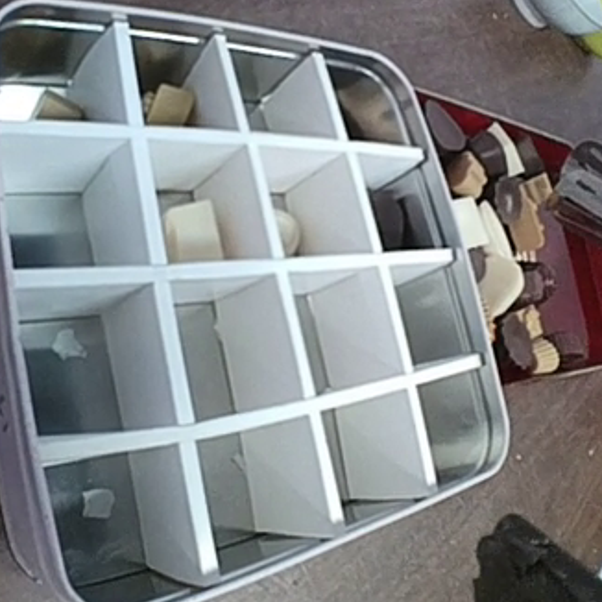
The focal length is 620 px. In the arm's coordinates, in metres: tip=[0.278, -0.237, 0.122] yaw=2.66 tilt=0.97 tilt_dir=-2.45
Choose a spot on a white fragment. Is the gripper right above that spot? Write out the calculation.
White fragment: at (67, 348)
Where the gripper would land: (63, 527)
Error right in the image ≈ -0.003 m
Error up in the image ≈ 0.059 m
Image right, in the arm's axes = (cos(yaw), sin(yaw)) = (cos(2.66), sin(2.66)) = (-0.886, 0.463)
Image up, in the arm's axes = (-sin(yaw), cos(yaw)) = (-0.463, -0.886)
Move = error right × image right + error up × image up = -0.003 × (-0.886, 0.463) + 0.059 × (-0.463, -0.886) = (-0.025, -0.054) m
Goal = tip + move = (0.278, -0.237) + (-0.025, -0.054) = (0.253, -0.291) m
Length of the move = √((-0.025)² + (-0.054)²) = 0.060 m
Lined up (within 0.02 m)? 0.060 ≥ 0.02, so no
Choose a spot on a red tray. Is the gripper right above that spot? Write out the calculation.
Red tray: at (588, 305)
Where the gripper would land: (63, 527)
Error right in the image ≈ 0.356 m
Error up in the image ≈ 0.130 m
Image right, in the arm's axes = (cos(yaw), sin(yaw)) = (cos(2.66), sin(2.66)) = (-0.886, 0.463)
Image up, in the arm's axes = (-sin(yaw), cos(yaw)) = (-0.463, -0.886)
Move = error right × image right + error up × image up = 0.356 × (-0.886, 0.463) + 0.130 × (-0.463, -0.886) = (-0.376, 0.050) m
Goal = tip + move = (0.278, -0.237) + (-0.376, 0.050) = (-0.098, -0.187) m
Length of the move = √((-0.376)² + 0.050²) = 0.379 m
Lined up (within 0.02 m)? 0.379 ≥ 0.02, so no
